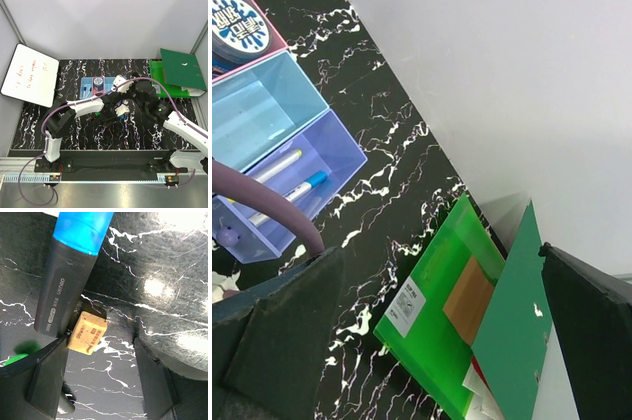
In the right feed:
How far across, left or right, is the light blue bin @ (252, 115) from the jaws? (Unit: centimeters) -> Close to 21.8 cm left.
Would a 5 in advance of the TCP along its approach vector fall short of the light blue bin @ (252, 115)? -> yes
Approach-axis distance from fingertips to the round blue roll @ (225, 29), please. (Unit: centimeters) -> Around 25.8 cm forward.
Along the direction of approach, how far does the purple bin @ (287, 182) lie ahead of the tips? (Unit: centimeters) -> 21.3 cm or so.
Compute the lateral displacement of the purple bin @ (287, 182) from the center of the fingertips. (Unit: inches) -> 7.3 in left.
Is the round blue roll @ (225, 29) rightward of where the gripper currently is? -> no
